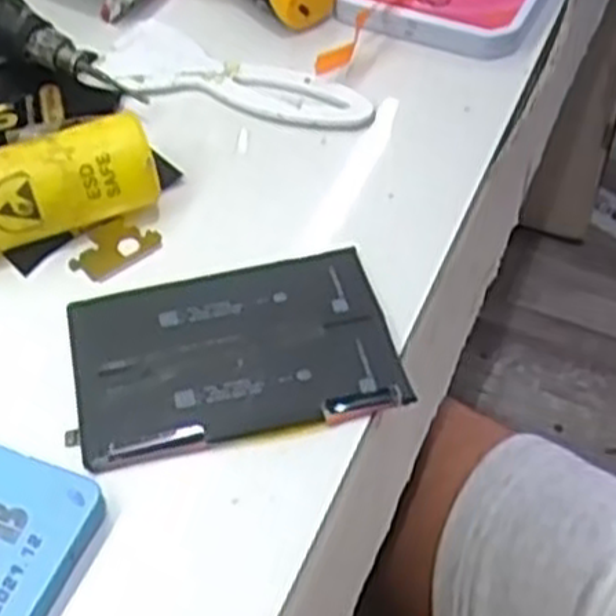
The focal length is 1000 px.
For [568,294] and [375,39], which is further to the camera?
[568,294]

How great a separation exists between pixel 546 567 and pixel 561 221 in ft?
3.381

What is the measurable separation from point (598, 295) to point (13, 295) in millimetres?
1153

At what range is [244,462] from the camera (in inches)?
12.13

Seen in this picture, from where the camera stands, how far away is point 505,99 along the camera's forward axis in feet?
1.411

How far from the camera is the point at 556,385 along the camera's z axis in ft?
4.228

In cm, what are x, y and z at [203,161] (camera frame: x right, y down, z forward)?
(-4.3, -6.0, 40.3)

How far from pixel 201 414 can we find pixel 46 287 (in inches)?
3.41

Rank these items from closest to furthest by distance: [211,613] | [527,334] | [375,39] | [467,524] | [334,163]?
[211,613] < [334,163] < [375,39] < [467,524] < [527,334]

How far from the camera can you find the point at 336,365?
1.073 feet

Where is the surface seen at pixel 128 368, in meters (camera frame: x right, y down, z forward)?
(-0.059, 0.020, 0.329)

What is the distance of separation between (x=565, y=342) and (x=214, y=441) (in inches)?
42.56

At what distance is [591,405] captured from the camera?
1.268 m

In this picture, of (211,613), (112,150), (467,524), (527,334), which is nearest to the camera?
(211,613)

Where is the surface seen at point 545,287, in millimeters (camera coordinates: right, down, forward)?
(328, -30, 1403)

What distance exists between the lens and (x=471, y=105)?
1.391 feet

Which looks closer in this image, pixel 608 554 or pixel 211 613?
pixel 211 613

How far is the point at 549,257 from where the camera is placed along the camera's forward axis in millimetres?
1447

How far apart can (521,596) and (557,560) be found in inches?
0.96

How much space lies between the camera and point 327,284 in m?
0.351

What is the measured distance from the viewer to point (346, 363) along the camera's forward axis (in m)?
0.327

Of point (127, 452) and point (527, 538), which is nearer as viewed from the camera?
point (127, 452)

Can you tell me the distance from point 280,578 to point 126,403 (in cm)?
7.4
